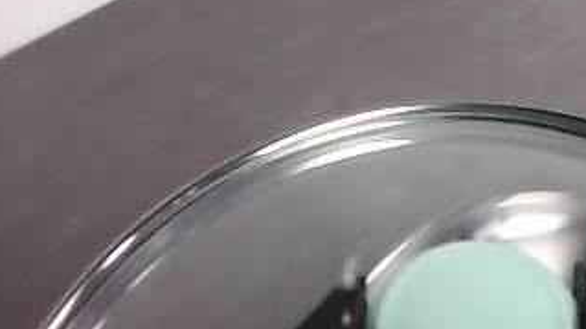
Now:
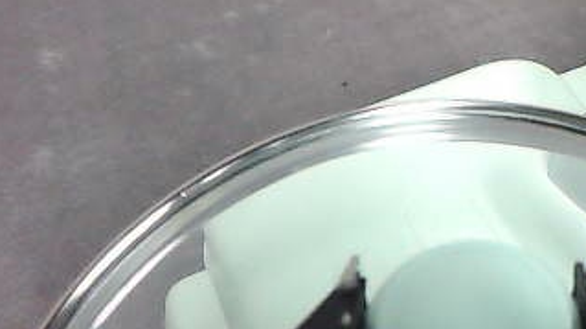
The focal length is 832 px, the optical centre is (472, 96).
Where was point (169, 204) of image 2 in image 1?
moved
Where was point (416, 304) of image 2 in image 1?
moved
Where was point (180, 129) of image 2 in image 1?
out of view
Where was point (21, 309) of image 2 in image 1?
out of view
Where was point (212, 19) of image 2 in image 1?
out of view
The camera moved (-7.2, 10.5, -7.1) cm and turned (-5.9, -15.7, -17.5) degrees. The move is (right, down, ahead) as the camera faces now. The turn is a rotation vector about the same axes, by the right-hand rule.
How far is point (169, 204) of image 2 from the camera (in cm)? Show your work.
In image 1: it moved, so can't triangulate
Depth by eye ≈ 16.6 cm
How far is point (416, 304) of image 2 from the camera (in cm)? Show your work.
In image 1: it moved, so can't triangulate
Depth by eye ≈ 11.2 cm
